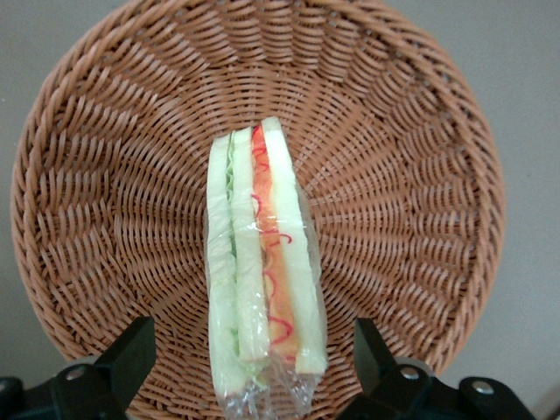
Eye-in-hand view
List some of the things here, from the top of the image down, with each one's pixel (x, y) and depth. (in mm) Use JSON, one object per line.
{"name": "brown wicker basket", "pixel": [395, 159], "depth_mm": 234}
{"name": "wrapped sandwich", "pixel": [267, 327], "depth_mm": 140}

